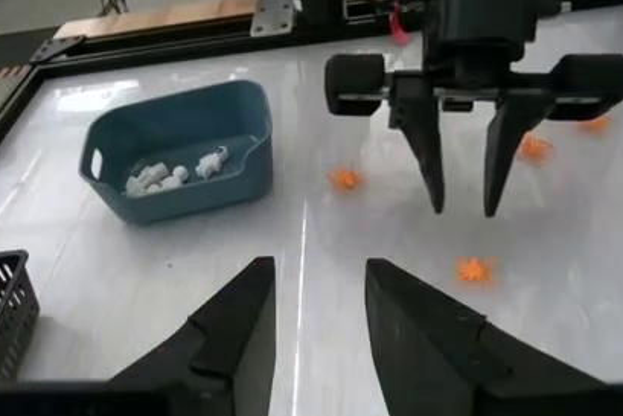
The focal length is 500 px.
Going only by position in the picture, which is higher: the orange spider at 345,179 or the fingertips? the orange spider at 345,179
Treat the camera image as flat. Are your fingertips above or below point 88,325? above
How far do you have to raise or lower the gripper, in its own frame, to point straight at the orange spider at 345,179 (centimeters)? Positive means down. +7.3
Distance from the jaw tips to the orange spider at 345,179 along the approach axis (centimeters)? 29.1
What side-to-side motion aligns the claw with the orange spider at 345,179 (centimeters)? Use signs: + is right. +4.5
